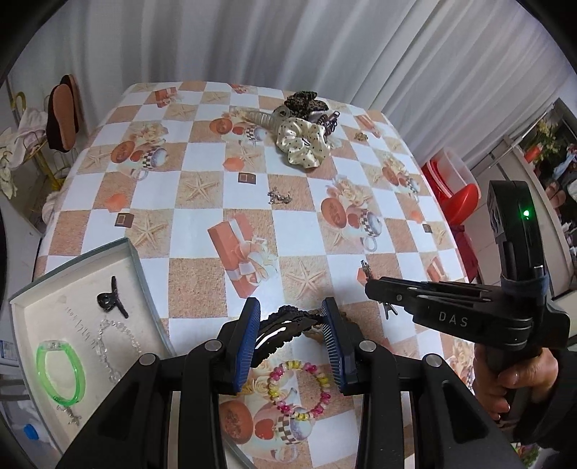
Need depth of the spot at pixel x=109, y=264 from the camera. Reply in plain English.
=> The spot at pixel x=109, y=264 sits about 18.6 cm away.
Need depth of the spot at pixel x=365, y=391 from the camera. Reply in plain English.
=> The spot at pixel x=365, y=391 sits about 6.0 cm away.
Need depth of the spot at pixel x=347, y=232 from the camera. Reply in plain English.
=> The spot at pixel x=347, y=232 sits about 31.3 cm away.
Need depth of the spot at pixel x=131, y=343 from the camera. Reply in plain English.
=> The spot at pixel x=131, y=343 sits about 16.3 cm away.
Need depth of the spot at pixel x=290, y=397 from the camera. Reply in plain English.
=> The spot at pixel x=290, y=397 sits about 19.5 cm away.
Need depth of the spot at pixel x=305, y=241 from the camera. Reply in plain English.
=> The spot at pixel x=305, y=241 sits about 28.4 cm away.
